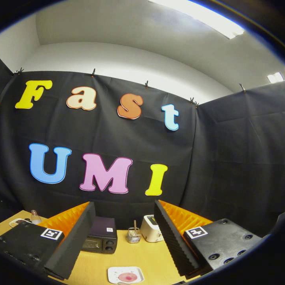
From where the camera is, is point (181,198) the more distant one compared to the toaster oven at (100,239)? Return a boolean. true
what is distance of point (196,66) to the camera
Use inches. 80.6in
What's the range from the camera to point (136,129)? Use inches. 39.7in
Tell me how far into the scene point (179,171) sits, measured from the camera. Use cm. 108.7cm
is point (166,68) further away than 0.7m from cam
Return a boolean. true
